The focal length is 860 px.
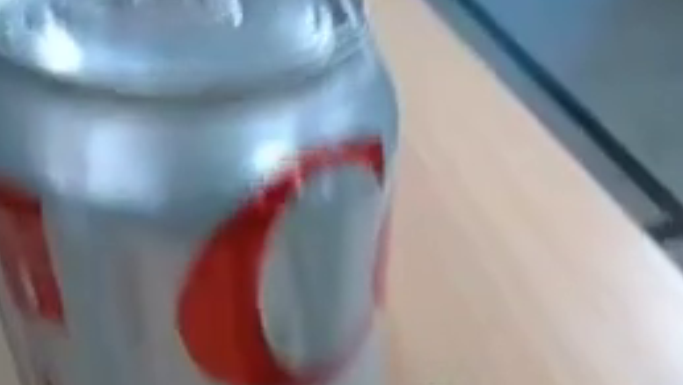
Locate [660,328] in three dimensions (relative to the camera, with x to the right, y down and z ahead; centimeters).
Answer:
(10.0, 4.2, 25.5)

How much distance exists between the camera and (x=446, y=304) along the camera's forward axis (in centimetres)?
26.1

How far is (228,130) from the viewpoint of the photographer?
14.0cm

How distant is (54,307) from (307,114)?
0.050 metres

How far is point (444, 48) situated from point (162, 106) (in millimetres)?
280

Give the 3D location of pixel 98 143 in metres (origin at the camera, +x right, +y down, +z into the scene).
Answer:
(-0.036, -0.007, 0.139)

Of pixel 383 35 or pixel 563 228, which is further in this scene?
pixel 383 35

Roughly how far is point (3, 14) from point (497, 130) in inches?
9.00

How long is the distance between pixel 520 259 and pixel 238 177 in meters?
0.160

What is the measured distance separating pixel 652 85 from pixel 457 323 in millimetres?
2486

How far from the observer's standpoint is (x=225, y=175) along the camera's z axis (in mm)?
140

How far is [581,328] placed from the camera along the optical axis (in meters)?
0.254

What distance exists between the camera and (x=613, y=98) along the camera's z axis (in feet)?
8.040

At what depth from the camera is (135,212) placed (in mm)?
140

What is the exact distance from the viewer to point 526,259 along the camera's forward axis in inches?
11.04

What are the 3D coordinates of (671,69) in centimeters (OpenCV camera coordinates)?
(103.5, -39.2, 262.6)

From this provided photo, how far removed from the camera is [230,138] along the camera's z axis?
0.458 ft

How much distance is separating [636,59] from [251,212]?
2.729 m

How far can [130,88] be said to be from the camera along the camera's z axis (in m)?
0.137
